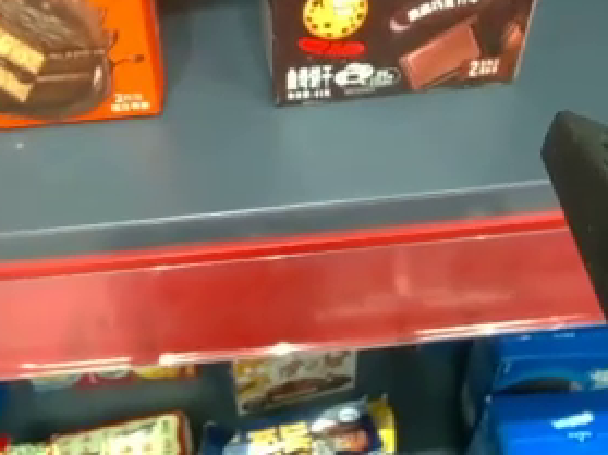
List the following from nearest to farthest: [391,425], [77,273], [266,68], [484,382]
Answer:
[77,273], [266,68], [391,425], [484,382]

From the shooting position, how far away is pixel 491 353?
0.565m

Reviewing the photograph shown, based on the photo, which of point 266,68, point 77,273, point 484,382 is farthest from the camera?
point 484,382

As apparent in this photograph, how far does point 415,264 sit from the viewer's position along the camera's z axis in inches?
9.34

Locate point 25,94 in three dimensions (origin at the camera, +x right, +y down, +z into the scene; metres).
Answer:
(-0.102, -0.048, 0.246)

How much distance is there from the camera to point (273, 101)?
0.270 meters

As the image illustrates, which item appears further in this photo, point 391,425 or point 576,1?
point 391,425

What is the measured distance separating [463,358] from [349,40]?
0.492 meters

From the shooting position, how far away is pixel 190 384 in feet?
2.015

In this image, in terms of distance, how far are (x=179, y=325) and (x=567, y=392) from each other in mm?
378

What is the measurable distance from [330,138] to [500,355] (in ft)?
1.122

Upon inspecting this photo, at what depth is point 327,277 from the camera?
23.5cm

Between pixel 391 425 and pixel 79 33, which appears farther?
pixel 391 425

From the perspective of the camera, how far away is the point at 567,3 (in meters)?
0.315

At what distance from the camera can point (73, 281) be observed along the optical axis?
0.730 ft

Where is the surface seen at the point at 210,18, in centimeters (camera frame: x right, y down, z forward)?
(-4.1, -9.3, 30.7)

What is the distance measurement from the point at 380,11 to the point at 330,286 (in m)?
0.093

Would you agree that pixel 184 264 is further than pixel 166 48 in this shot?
No

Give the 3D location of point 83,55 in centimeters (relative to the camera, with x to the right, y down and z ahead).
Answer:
(-7.6, -6.0, 23.5)

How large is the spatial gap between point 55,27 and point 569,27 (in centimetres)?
20.7

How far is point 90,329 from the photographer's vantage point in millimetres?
231

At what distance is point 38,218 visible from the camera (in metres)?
0.229

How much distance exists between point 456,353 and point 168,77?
0.487 m
